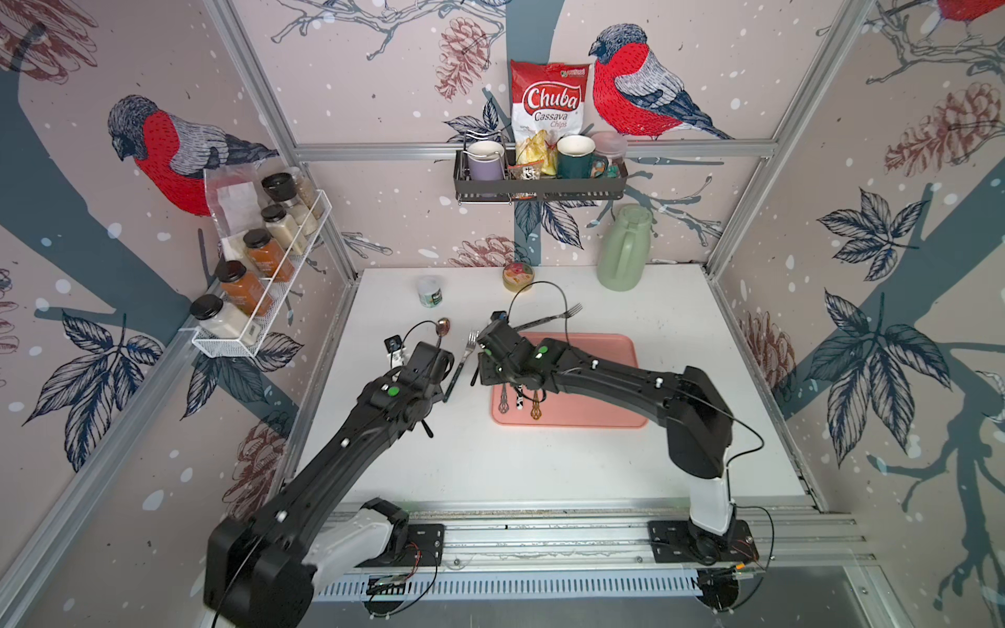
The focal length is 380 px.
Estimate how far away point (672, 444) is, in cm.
49.7
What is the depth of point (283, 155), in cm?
93.1
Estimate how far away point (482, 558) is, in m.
0.732
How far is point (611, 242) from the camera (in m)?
1.081
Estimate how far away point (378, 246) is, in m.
1.208
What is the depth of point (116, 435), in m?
0.522
